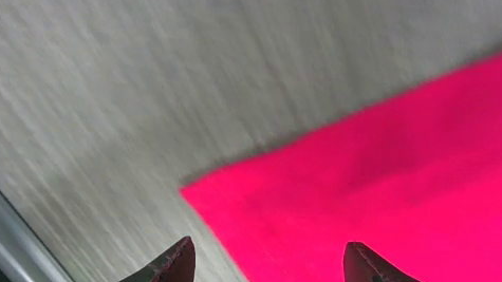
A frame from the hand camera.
**Question:** Is the separation between the red cloth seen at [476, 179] and the tool tip below 5 cm? (yes/no)
**Answer:** no

